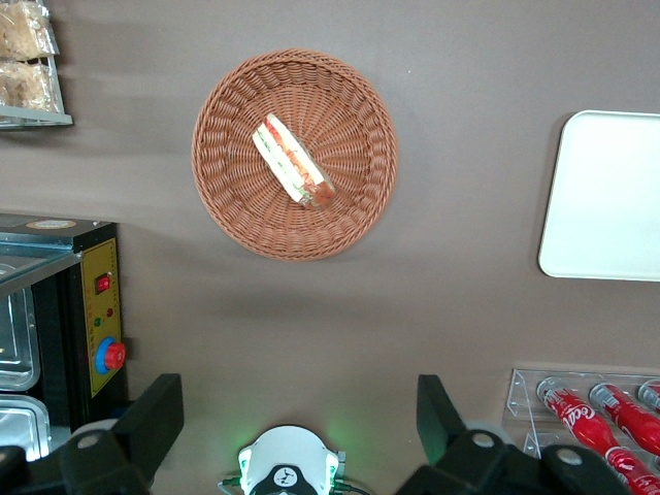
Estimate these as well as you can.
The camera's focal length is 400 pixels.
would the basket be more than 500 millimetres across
no
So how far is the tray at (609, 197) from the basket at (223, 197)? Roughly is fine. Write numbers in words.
six hundred thirteen millimetres
